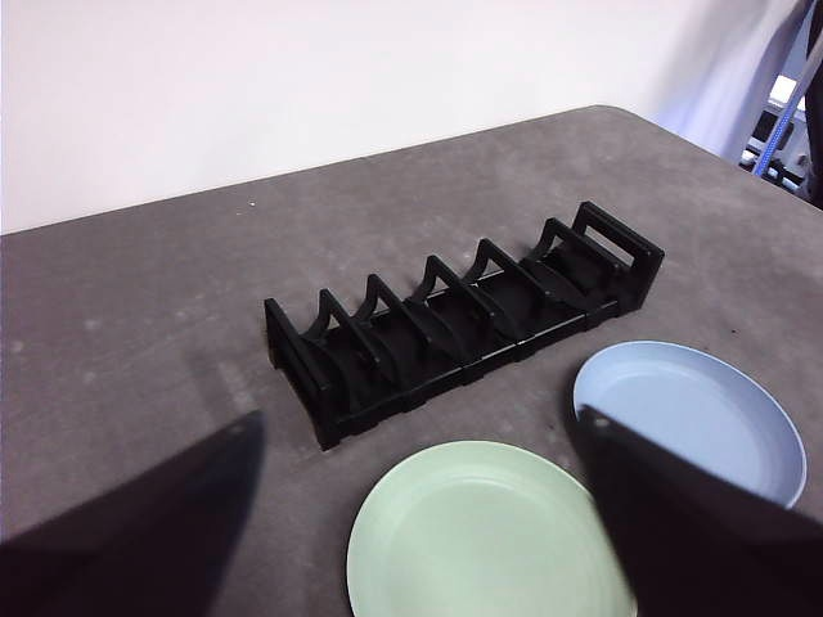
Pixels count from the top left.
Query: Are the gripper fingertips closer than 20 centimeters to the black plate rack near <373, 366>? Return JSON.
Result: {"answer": false}
